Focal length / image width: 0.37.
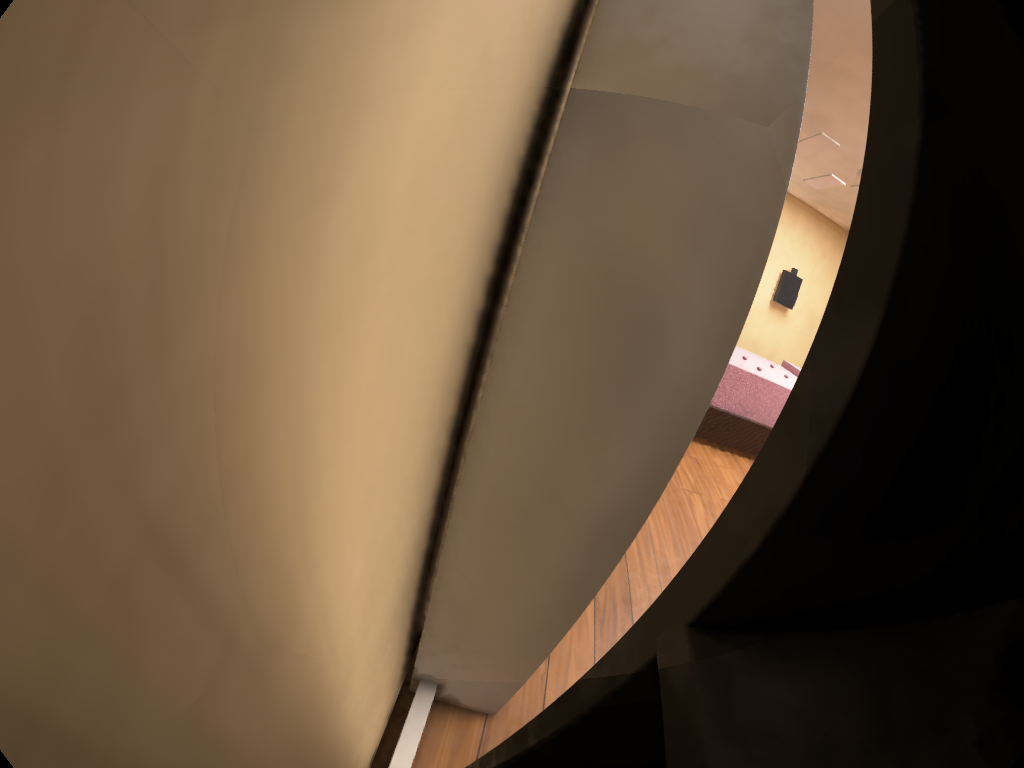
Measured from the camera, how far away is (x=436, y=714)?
25.45 inches

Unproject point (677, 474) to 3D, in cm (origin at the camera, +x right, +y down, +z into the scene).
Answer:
(97.3, 53.2, 204.3)

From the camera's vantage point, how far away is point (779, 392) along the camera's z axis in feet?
7.845

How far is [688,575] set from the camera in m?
0.135

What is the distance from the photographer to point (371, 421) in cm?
15.7

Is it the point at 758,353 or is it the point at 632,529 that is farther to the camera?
the point at 758,353

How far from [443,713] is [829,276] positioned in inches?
223.38

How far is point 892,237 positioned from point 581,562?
0.457m

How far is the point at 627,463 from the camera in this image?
1.232 feet

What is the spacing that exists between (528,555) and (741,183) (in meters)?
0.470

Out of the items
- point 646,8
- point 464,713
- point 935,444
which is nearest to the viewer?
point 935,444

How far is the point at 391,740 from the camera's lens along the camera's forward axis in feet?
1.805

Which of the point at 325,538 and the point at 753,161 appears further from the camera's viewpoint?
the point at 753,161

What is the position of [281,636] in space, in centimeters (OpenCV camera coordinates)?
(-8.9, 9.7, 10.4)

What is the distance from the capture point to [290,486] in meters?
0.100

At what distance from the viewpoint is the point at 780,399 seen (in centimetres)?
240.8

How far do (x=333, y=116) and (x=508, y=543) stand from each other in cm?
45.5

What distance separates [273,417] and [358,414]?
57 millimetres

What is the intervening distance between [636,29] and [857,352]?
34.4 cm

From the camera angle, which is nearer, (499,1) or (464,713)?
(499,1)

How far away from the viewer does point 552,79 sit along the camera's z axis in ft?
0.888

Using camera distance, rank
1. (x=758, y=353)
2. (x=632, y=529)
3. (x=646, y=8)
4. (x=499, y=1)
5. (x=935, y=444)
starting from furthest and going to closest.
1. (x=758, y=353)
2. (x=632, y=529)
3. (x=646, y=8)
4. (x=499, y=1)
5. (x=935, y=444)

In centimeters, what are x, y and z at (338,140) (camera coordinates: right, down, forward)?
(-4.1, -5.8, 7.0)
